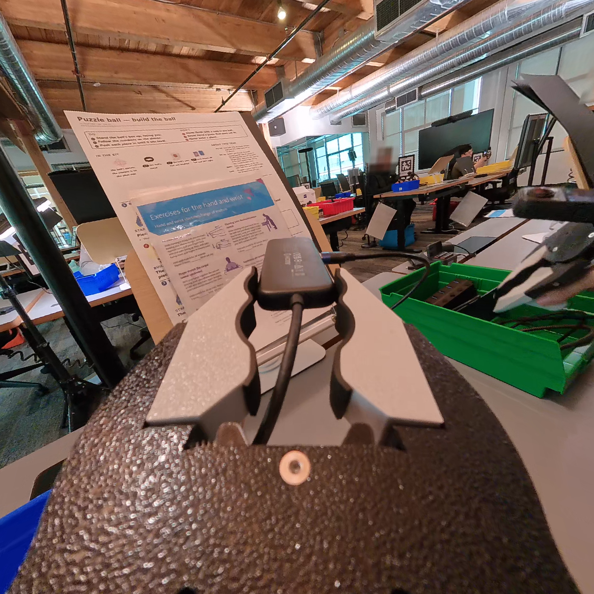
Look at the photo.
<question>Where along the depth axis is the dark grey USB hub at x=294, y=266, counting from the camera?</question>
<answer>14.2cm.</answer>
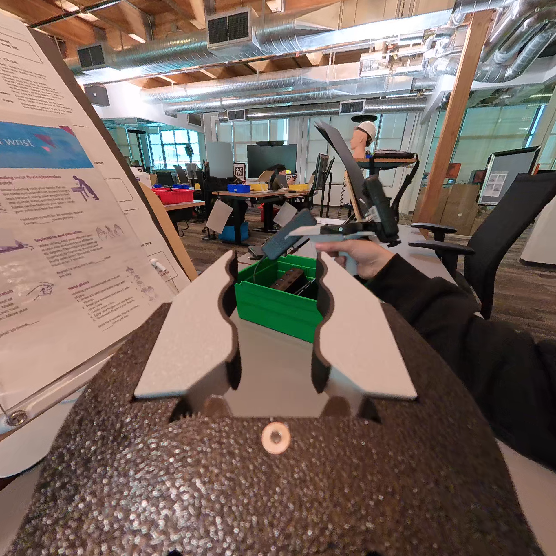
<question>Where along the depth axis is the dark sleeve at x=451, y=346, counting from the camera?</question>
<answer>32.7cm.</answer>
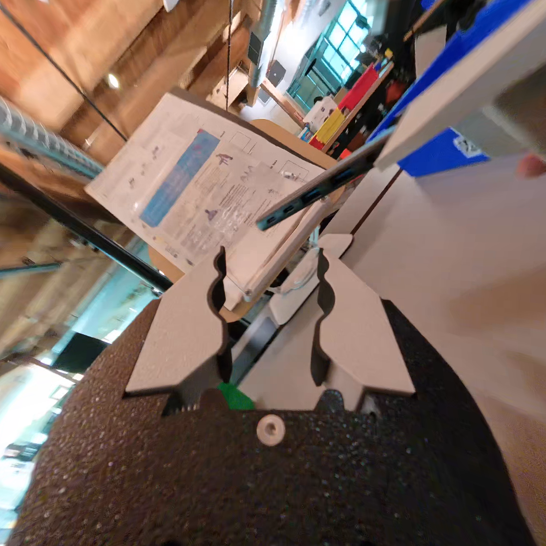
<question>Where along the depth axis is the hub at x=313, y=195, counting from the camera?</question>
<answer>14.3cm.</answer>
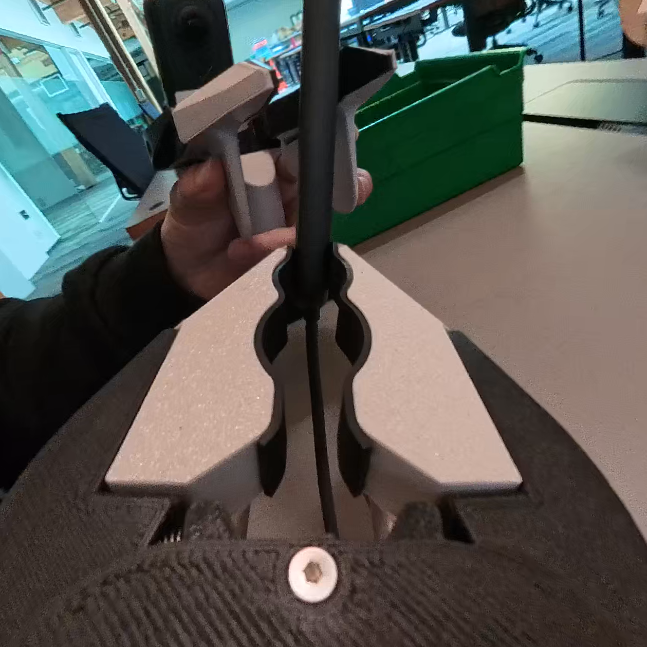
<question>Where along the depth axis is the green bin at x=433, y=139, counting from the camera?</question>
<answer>35.7cm.</answer>
